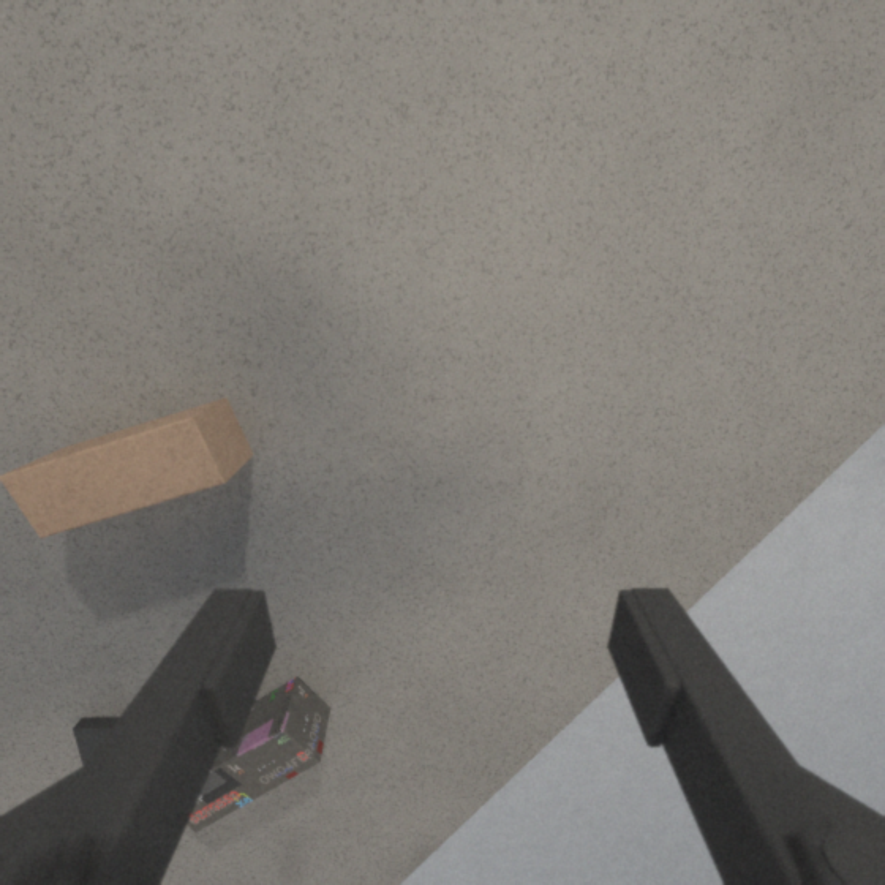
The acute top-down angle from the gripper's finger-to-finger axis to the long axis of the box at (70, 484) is 16°.
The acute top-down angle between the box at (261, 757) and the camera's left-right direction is 34°.
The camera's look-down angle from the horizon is 71°.
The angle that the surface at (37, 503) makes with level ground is 0°.
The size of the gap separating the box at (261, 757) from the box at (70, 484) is 12.4 cm.
